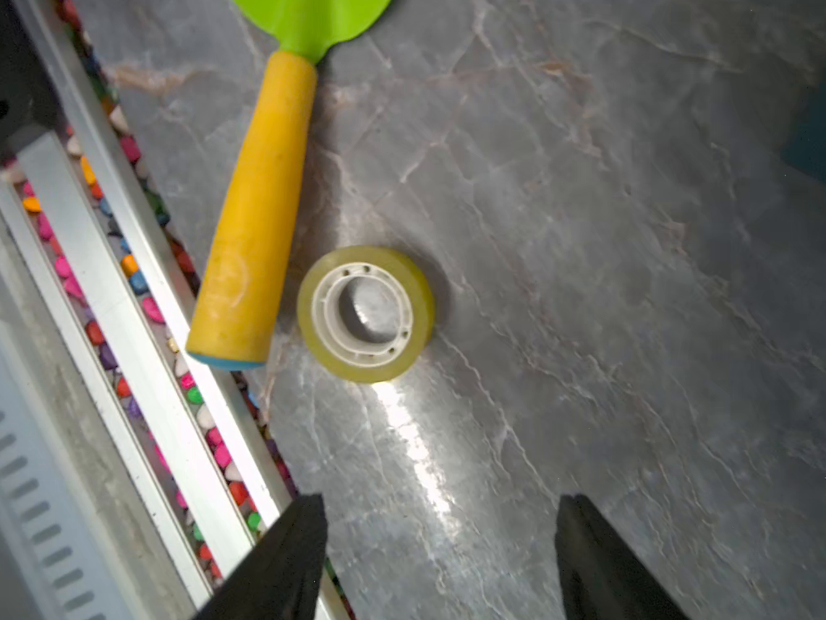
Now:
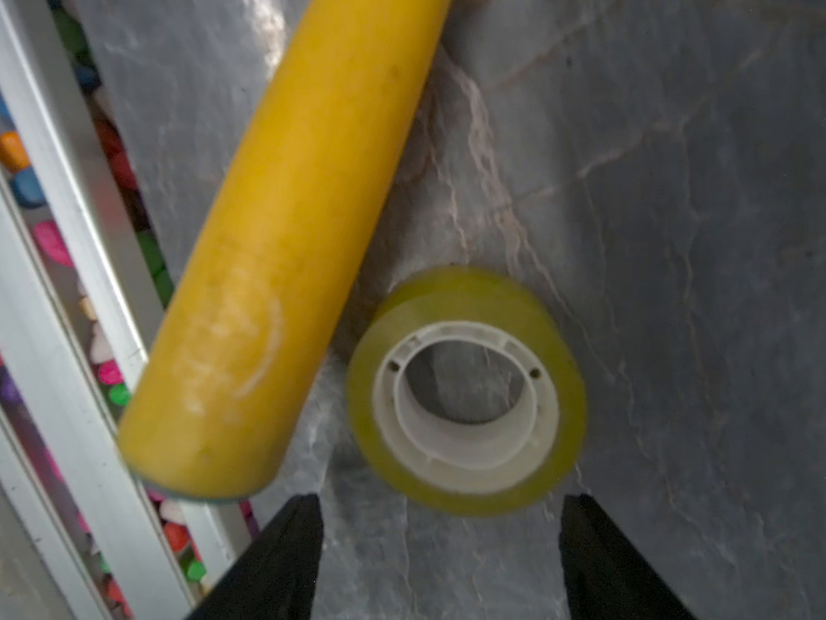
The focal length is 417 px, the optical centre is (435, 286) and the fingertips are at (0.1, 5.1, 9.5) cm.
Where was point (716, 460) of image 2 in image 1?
[545, 324]
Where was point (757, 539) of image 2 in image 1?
[599, 375]
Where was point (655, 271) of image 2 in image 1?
[460, 218]
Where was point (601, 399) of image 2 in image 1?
[459, 304]
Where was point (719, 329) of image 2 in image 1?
[509, 240]
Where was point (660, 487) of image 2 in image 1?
[519, 354]
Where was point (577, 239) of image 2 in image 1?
[412, 214]
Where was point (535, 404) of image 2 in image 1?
[401, 302]
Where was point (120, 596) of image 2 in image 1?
[209, 553]
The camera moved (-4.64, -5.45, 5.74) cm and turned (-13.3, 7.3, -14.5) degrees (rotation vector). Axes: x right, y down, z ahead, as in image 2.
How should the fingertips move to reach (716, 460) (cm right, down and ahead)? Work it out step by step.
Same point in image 1: (545, 324)
Lens distortion: small
Without the rotation = (545, 324) rotated by (13.3, -7.3, 14.5) degrees = (489, 247)
Parallax in x = 489 - 716 = -227 px
Pixels from centre = 489 - 435 = 54 px
Depth = (focal length · move right - pixels from centre · move ahead) / parallax = (417 · (-4.64) - 54 · 5.74) / (-227) = (-1934.88 - 309.96) / (-227) = -2244.84 / (-227) = 9.9 cm
Right of the camera ≈ 6.7 cm
Down from the camera ≈ 3.8 cm
From the fingertips = (right, down, depth) - fingertips = (6.7, 3.8, 9.9) - (0.1, 5.1, 9.5) = (6.6, -1.3, 0.4) cm
Is that point where the fingertips would close? no
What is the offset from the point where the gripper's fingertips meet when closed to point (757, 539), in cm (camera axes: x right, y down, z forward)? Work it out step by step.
Same point in image 1: (599, 375)
Lens distortion: small
Without the rotation = (599, 375) rotated by (13.3, -7.3, 14.5) degrees = (523, 305)
Parallax in x = 523 - 757 = -234 px
Pixels from centre = 523 - 435 = 88 px
Depth = (focal length · move right - pixels from centre · move ahead) / parallax = (417 · (-4.64) - 88 · 5.74) / (-234) = (-1934.88 - 505.12) / (-234) = -2440 / (-234) = 10.4 cm
Right of the camera ≈ 8.1 cm
Down from the camera ≈ 5.9 cm
From the fingertips = (right, down, depth) - fingertips = (8.1, 5.9, 10.4) - (0.1, 5.1, 9.5) = (8.0, 0.8, 0.9) cm
Is that point where the fingertips would close? no
